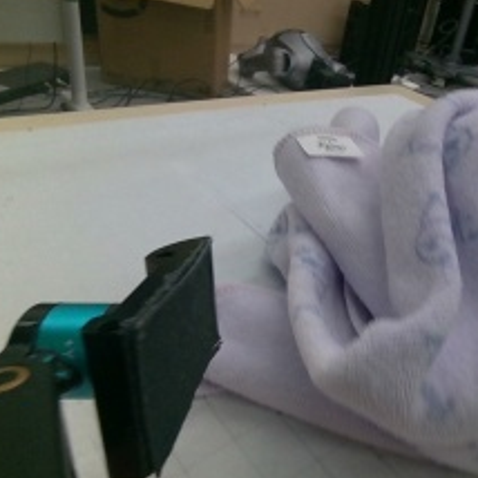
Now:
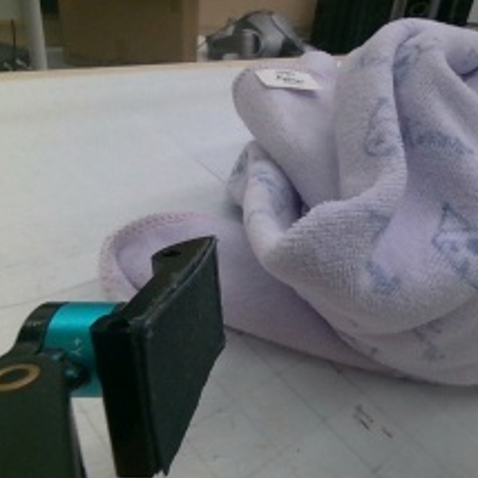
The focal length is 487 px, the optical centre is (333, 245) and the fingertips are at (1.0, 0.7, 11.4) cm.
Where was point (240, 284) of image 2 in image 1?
[279, 365]
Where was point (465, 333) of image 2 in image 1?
out of view
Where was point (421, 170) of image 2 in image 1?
[472, 268]
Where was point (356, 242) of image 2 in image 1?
[411, 367]
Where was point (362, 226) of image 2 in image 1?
[418, 349]
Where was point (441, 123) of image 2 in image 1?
out of view
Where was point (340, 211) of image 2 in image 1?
[395, 333]
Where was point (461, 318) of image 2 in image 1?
out of view
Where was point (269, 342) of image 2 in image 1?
[308, 425]
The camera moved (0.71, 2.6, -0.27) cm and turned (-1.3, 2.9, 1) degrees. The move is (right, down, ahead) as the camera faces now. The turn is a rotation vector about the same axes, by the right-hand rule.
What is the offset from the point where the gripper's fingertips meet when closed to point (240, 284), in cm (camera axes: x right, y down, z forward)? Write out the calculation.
In image 1: (279, 365)
Lens distortion: small
Corrected for the turn = (279, 365) rotated by (1.3, -2.9, -1) degrees = (256, 355)
Disparity in y = 355 - 284 = 71 px
Pixels from centre = 355 - 245 = 110 px
Depth = (focal length * move down - pixels from centre * move ahead) / disparity = (487 * 2.6 - 110 * (-0.27)) / 71 = (1266.2 - (-29.7)) / 71 = 1295.9 / 71 = 18.3 cm
Right of the camera = (x - centre x) * depth / focal length = (240 - 333) * 18.3 / 487 = -3.5 cm
Down from the camera = (y - centre y) * depth / focal length = (284 - 245) * 18.3 / 487 = 1.5 cm
From the fingertips = (right, down, depth) - fingertips = (-3.5, 1.5, 18.3) - (1.0, 0.7, 11.4) = (-4.5, 0.8, 6.9) cm
Would closing now pinch that exact spot? no
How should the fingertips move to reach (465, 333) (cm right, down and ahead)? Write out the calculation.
In image 1: out of view, so can't triangulate
Depth ≈ 15.2 cm
Right of the camera = (x - centre x) * depth / focal length = (465 - 333) * 15.2 / 487 = 4.1 cm
Down from the camera = (y - centre y) * depth / focal length = (333 - 245) * 15.2 / 487 = 2.7 cm
From the fingertips = (right, down, depth) - fingertips = (4.1, 2.7, 15.2) - (1.0, 0.7, 11.4) = (3.1, 2.0, 3.8) cm
Would closing now pinch that exact spot? no
